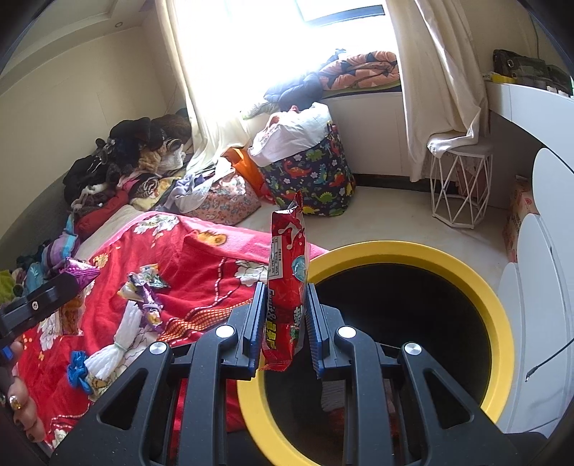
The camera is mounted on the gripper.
What's the range from the camera to point x=189, y=332?
24.4 centimetres
Find out if point x=215, y=200 is farther than 300 centimetres from the camera
no
Of point x=137, y=134 and point x=212, y=357, which one is farther from the camera?
point x=137, y=134
From the camera's point of view, which is nearer: point x=278, y=265 or point x=181, y=177?
point x=278, y=265
